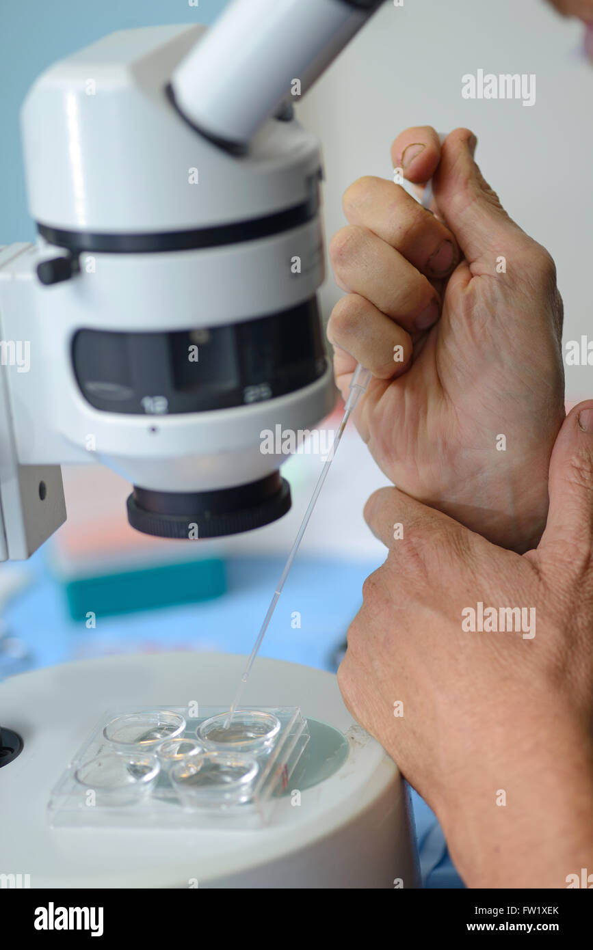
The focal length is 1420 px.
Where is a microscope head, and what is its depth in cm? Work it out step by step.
Location: (167, 289)
Edges: (126, 31), (209, 536)
Size in the image = √((209 − 126)² + (536 − 31)²) = 512 px
Real size ≈ 16.6 cm
Depth = focal length × real size ÷ size in the image = 1420 × 16.6 ÷ 512 = 46.0 cm
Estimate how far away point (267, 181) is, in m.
0.451
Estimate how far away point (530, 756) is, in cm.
47.4
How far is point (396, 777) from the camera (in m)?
0.508
